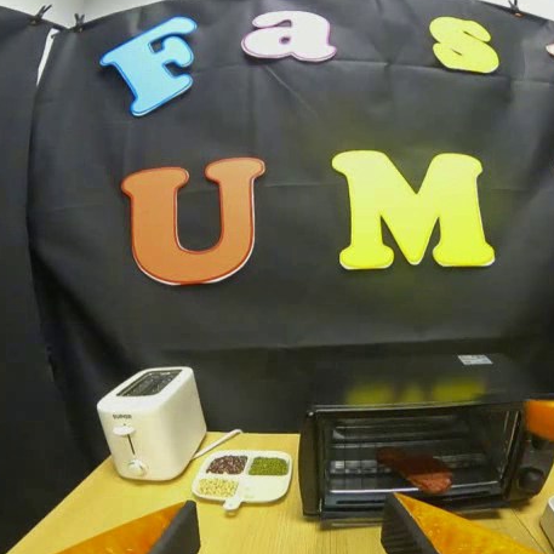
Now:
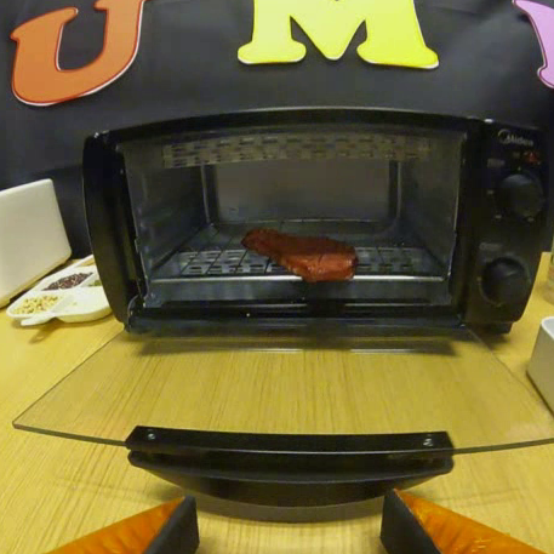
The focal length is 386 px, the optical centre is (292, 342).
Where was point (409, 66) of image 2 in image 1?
[472, 265]
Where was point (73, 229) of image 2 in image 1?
[208, 408]
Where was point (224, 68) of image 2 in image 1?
[328, 270]
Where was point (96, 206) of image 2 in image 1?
[305, 450]
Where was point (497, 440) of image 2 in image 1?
out of view
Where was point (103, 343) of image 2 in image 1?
[289, 521]
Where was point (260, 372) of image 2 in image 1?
hidden
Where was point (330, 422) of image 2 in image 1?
out of view
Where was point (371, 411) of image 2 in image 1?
out of view
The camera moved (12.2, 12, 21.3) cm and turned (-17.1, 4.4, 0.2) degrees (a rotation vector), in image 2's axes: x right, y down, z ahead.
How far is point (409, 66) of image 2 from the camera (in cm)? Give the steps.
Same point in image 1: (472, 265)
Lens distortion: too large to triangulate
Depth: about 44.0 cm
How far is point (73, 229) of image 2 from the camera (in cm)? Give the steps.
Same point in image 1: (208, 408)
Lens distortion: too large to triangulate
Depth: about 54.0 cm
